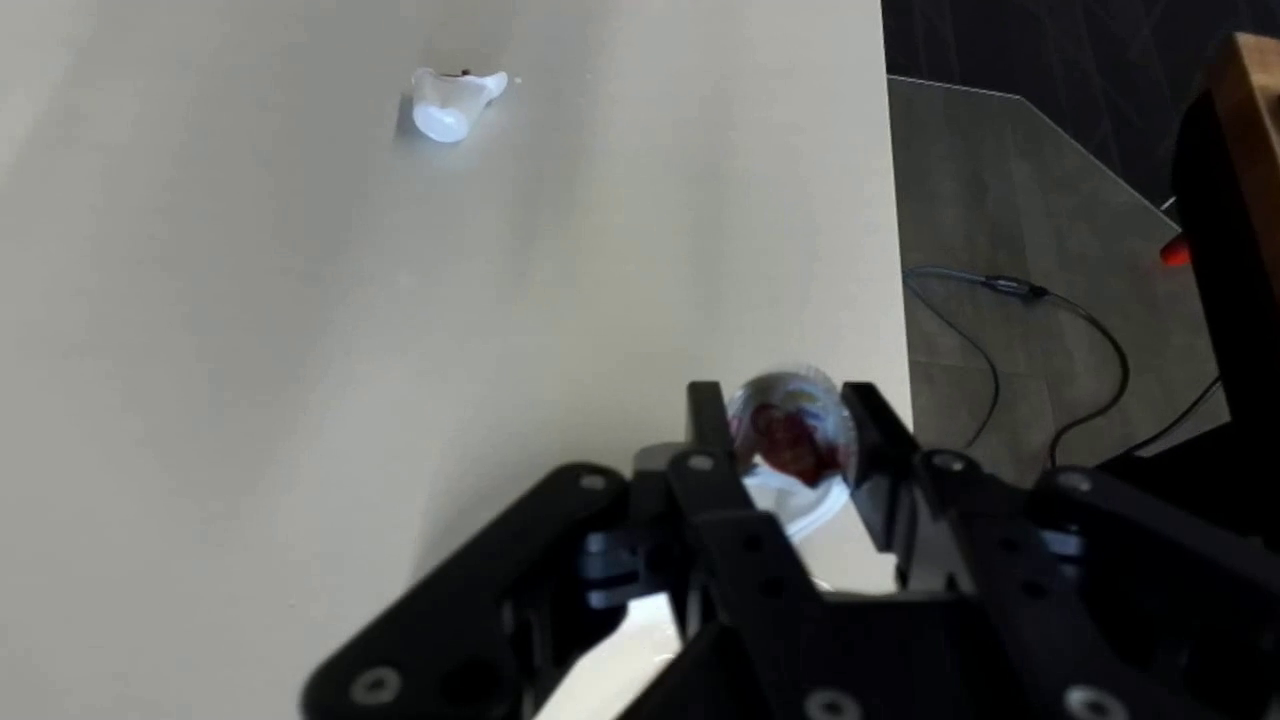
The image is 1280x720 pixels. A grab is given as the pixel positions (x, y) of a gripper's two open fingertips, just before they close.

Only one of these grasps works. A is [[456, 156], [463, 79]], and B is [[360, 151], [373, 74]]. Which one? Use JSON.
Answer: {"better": "A", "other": "misses"}

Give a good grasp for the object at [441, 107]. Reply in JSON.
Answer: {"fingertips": [[446, 169], [459, 64]]}

